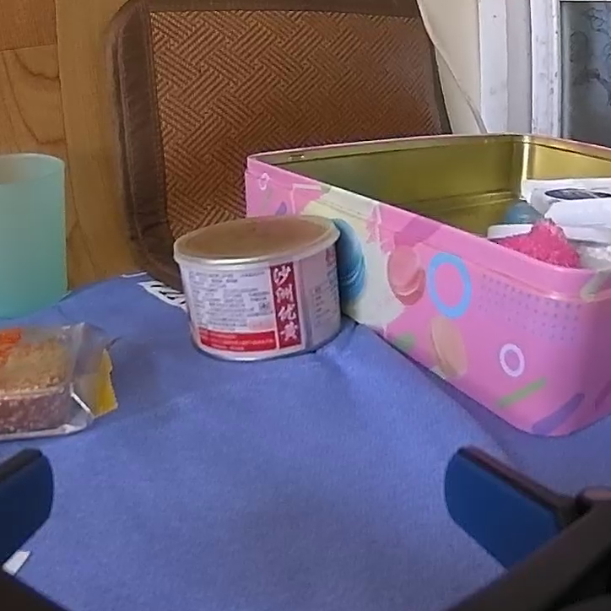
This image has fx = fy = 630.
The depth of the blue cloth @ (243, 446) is 23.6 cm.
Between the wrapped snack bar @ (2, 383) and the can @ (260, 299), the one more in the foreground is the wrapped snack bar.
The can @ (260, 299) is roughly 7.6 cm across.
